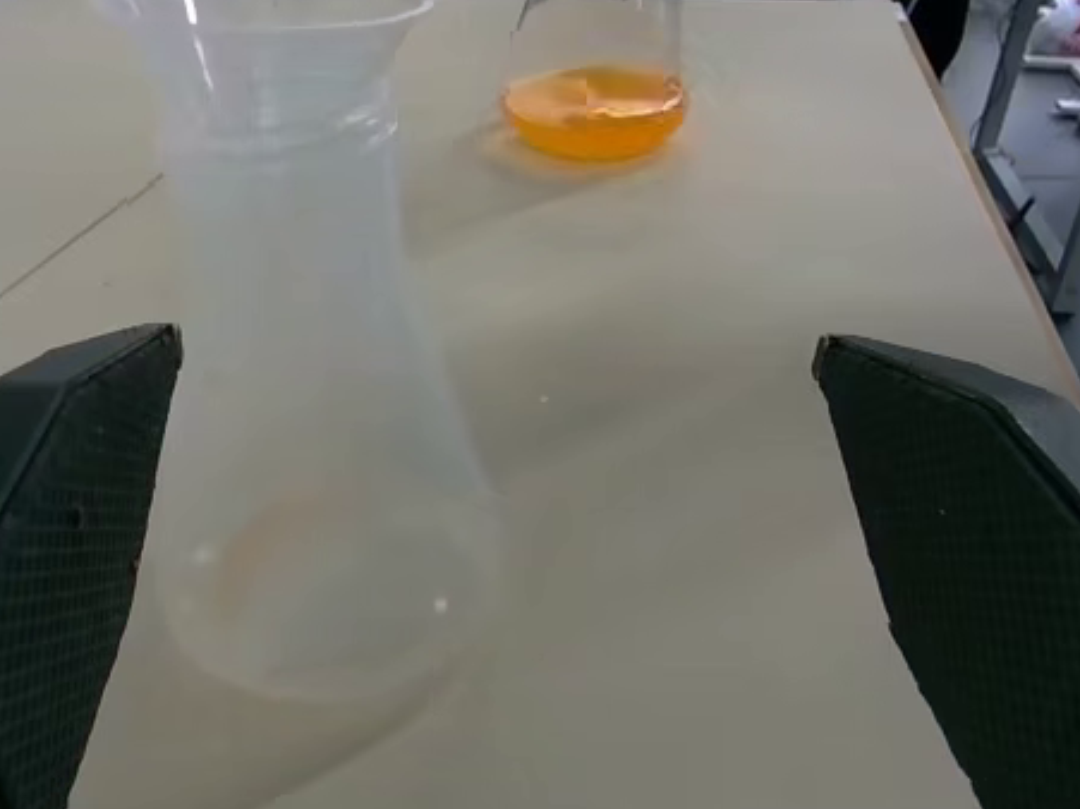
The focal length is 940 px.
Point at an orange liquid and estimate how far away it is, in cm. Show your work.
Pixel: (580, 113)
Opposite edges: (506, 112), (683, 112)
Size in pixels = 683 - 506 = 177 px
True size ≈ 8.6 cm
Depth = focal length · true size / size in pixels = 940 · 8.6 / 177 = 45.7 cm
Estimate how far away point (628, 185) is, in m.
0.448
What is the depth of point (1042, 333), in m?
0.331
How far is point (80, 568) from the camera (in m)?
0.071
